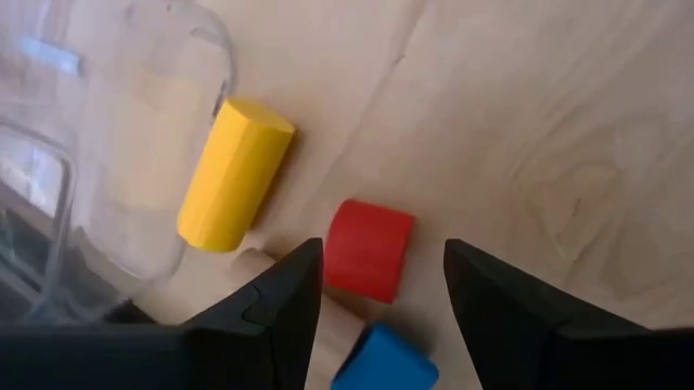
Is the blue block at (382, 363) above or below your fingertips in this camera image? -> Below
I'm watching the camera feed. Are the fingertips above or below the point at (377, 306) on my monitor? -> Above
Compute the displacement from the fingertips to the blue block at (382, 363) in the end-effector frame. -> Right by 3 mm / down by 52 mm / forward by 10 mm
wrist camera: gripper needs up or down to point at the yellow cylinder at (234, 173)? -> Up
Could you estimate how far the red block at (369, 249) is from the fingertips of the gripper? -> 19 mm
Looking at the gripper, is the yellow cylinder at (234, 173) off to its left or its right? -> Left
